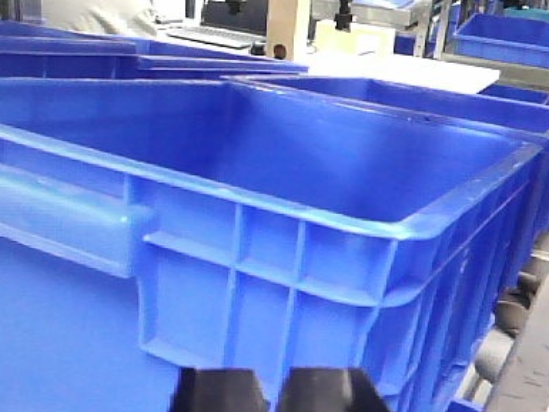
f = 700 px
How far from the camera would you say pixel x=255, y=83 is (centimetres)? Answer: Estimated at 71.5 cm.
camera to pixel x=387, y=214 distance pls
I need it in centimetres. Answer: 66.5 cm or so.
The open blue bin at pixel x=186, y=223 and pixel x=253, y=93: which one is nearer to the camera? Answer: I'd say the open blue bin at pixel x=186, y=223.
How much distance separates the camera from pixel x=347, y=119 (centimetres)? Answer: 66.6 cm, roughly.
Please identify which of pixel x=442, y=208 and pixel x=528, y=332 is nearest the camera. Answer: Pixel x=442, y=208, by the look of it.
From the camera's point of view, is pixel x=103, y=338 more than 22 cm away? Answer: yes
